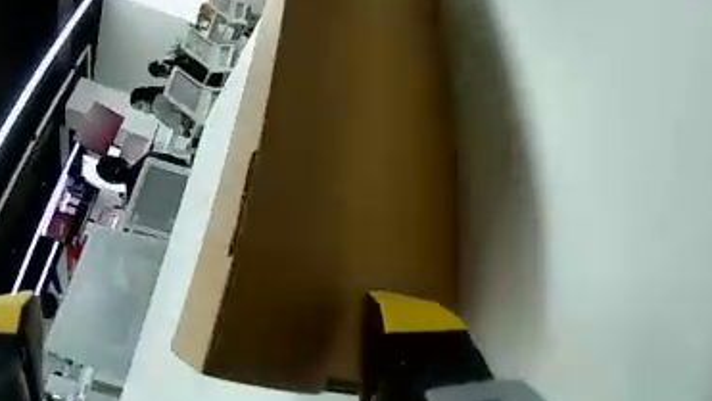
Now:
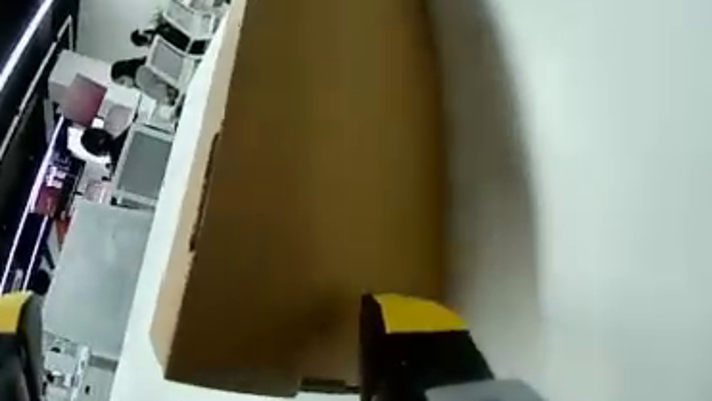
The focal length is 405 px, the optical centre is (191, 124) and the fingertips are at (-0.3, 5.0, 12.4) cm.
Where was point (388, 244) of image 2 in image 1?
[407, 253]
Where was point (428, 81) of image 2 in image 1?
[443, 105]
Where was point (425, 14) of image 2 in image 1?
[440, 45]
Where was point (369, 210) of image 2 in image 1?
[389, 216]
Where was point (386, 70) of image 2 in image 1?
[404, 92]
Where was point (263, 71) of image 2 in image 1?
[293, 99]
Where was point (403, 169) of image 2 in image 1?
[420, 183]
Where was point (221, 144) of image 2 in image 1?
[258, 162]
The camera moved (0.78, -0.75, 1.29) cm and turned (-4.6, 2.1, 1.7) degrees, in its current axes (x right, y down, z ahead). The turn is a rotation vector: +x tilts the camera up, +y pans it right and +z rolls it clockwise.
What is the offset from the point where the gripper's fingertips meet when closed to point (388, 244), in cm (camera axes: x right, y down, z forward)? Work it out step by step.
In image 1: (407, 253)
Lens distortion: too large to triangulate
Depth by eye ≈ 13.7 cm
Right of the camera ≈ 7.5 cm
Down from the camera ≈ 4.6 cm
From the fingertips = (right, down, depth) − fingertips = (7.5, 4.6, 13.7) − (-0.3, 5.0, 12.4) = (7.8, -0.4, 1.3) cm
Is that point where the fingertips would close? no
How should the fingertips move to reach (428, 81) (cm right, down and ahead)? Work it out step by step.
In image 1: (443, 105)
Lens distortion: too large to triangulate
Depth by eye ≈ 18.2 cm
Right of the camera ≈ 12.2 cm
Down from the camera ≈ -2.2 cm
From the fingertips = (right, down, depth) − fingertips = (12.2, -2.2, 18.2) − (-0.3, 5.0, 12.4) = (12.5, -7.2, 5.8) cm
Is that point where the fingertips would close? no
